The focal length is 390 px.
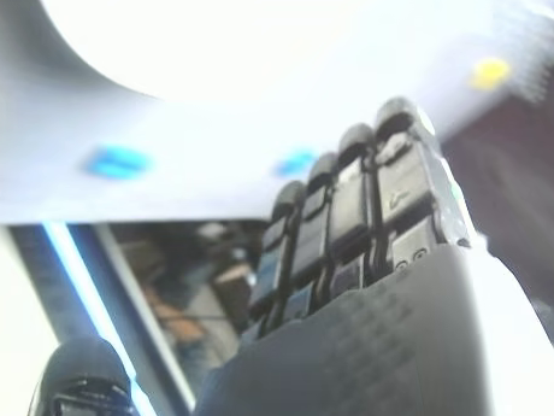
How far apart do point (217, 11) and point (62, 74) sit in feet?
0.326

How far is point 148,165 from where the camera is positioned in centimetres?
36.0

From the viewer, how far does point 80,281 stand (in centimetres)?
58.2

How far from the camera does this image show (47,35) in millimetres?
215

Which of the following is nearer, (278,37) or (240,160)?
(278,37)

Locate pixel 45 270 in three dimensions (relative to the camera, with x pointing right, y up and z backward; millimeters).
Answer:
(-323, -88, -555)

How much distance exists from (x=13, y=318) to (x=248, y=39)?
1.493 ft

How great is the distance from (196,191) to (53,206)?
151mm

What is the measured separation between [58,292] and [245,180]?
31.0 centimetres

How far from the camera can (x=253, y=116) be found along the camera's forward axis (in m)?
0.386

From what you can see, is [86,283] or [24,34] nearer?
[24,34]

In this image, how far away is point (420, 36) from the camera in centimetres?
42.2

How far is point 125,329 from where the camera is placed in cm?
58.3

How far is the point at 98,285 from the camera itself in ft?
1.964

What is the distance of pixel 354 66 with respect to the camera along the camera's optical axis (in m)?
0.403

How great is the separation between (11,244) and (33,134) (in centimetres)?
35.9

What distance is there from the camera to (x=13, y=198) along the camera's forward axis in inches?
11.79

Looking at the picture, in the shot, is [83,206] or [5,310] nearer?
[83,206]

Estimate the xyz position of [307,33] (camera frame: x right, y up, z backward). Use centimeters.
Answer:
(2.4, 13.4, -32.5)

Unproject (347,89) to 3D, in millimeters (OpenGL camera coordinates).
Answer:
(75, 125, -439)

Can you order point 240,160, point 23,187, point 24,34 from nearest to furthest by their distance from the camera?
1. point 24,34
2. point 23,187
3. point 240,160

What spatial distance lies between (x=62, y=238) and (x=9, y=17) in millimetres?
466

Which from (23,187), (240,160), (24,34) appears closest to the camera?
(24,34)
